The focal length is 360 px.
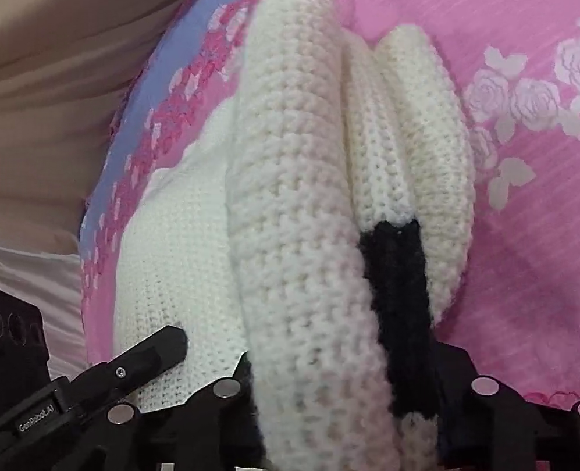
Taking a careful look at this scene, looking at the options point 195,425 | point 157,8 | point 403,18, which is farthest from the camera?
point 157,8

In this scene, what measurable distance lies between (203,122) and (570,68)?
0.30 meters

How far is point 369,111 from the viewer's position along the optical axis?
0.347ft

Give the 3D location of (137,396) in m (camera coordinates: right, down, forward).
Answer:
(-0.085, 0.085, 0.168)

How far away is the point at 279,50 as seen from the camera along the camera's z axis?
0.308ft

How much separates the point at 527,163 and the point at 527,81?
35mm

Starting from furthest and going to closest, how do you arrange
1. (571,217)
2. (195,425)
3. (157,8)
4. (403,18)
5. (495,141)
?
(157,8) → (403,18) → (495,141) → (571,217) → (195,425)

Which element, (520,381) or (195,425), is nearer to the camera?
(195,425)

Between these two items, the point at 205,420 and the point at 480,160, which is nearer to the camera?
the point at 205,420

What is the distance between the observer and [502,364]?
11.1cm

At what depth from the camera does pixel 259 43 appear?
98mm

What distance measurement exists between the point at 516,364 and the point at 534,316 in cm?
2.0

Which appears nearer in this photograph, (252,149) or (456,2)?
(252,149)

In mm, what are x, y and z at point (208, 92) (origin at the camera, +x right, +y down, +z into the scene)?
(-85, -140, 332)

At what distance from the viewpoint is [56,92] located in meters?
0.59

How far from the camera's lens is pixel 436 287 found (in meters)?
0.11

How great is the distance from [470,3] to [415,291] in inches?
5.60

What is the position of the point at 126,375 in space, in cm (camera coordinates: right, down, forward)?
(-8.7, 7.0, 16.2)

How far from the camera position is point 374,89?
11.1 cm

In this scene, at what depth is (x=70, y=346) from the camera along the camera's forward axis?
817 mm

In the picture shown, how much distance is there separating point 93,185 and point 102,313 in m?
0.45

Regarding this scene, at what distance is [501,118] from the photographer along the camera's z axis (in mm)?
118

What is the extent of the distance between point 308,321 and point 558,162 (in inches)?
4.09
